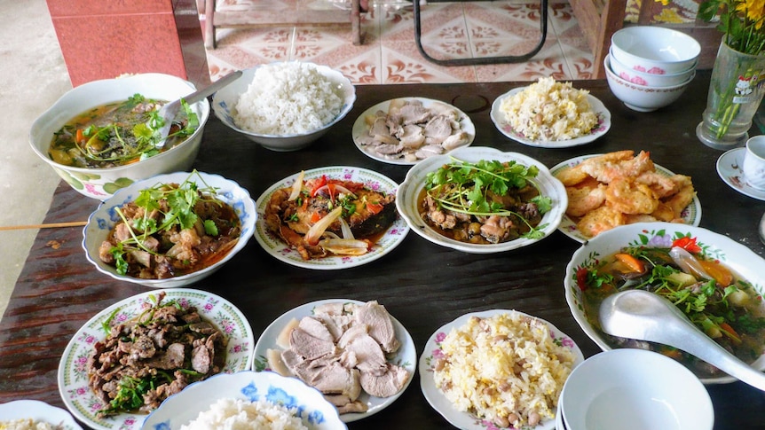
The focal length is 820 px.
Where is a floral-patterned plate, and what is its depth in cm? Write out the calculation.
Position in the image: (307, 309)
Opposite edges: (263, 331), (414, 375)
Apparent span = √((414 - 263)² + (375 - 331)²) = 157 px
True span ≈ 16.6 cm
Depth = focal length × true span / apparent span = 820 × 16.6 / 157 = 86.7 cm
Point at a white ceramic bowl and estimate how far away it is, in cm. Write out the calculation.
Position in the image: (109, 95)
Opposite edges: (33, 148), (208, 113)
Apparent span = √((208 - 33)² + (148 - 113)²) = 178 px
True span ≈ 23.6 cm
Depth = focal length × true span / apparent span = 820 × 23.6 / 178 = 108.7 cm
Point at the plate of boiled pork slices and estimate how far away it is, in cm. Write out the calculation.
Position in the image: (341, 354)
Opposite edges: (263, 332), (414, 371)
Apparent span = √((414 - 263)² + (371 - 332)²) = 156 px
True span ≈ 16.3 cm
Depth = focal length × true span / apparent span = 820 × 16.3 / 156 = 85.7 cm
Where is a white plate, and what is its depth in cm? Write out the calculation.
Position in the image: (477, 155)
Opposite edges: (396, 198), (566, 198)
Apparent span = 566 - 396 = 170 px
True span ≈ 21.3 cm
Depth = focal length × true span / apparent span = 820 × 21.3 / 170 = 102.7 cm
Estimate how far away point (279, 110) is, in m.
1.12
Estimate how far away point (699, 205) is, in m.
1.03
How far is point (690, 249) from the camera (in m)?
0.94
